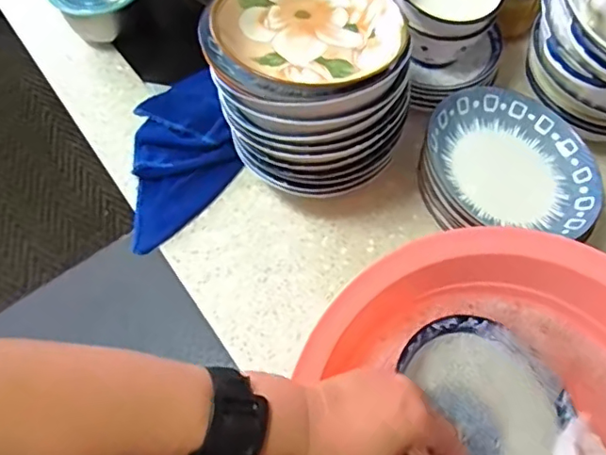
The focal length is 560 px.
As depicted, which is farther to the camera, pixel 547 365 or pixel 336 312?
pixel 547 365

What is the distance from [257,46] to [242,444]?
0.333 meters

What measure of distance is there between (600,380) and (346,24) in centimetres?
39.7

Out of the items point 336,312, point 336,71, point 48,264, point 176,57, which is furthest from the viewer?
point 48,264

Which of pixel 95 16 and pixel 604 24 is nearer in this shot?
pixel 604 24

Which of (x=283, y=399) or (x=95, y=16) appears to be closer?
(x=283, y=399)

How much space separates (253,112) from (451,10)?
32.8 centimetres

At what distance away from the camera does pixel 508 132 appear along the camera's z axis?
1.903 feet

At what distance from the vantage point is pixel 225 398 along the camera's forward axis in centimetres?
33.5

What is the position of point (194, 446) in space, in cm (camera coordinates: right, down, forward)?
(-5.8, 11.9, 32.5)

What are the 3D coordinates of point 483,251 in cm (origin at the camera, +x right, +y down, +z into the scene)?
(15.0, 1.9, 46.0)

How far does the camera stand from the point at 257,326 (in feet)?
1.857

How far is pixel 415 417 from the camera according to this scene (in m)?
0.372

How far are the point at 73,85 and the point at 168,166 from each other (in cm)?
18.2

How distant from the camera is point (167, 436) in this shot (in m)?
0.312

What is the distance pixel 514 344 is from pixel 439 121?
0.221m

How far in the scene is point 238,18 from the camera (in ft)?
1.678

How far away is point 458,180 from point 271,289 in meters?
0.216

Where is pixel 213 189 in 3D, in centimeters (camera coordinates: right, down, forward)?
(-9.8, -4.3, 63.2)

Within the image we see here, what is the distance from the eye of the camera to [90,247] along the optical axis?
144.8cm

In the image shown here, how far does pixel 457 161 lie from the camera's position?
0.544 m

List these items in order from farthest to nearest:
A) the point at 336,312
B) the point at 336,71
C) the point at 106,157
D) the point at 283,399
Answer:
the point at 106,157 → the point at 336,71 → the point at 336,312 → the point at 283,399

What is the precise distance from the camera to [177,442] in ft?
1.042
